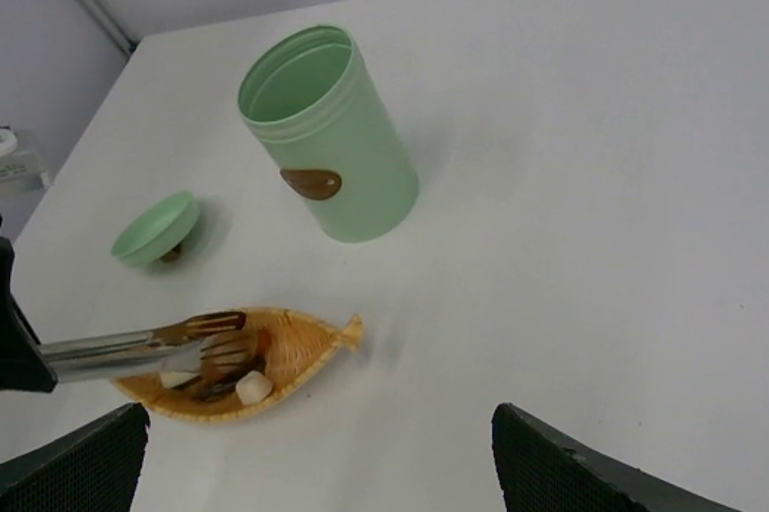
What is the current distance between the fingertips and the orange leaf-shaped tray @ <305, 341>, in m?
0.341 meters
